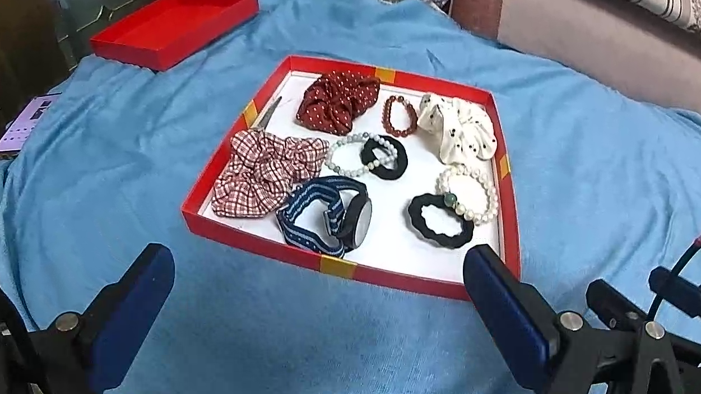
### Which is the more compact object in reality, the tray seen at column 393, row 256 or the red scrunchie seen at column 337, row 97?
The red scrunchie

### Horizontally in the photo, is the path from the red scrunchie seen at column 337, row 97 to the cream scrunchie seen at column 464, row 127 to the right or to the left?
Right

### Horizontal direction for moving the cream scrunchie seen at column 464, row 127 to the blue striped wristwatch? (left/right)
Left

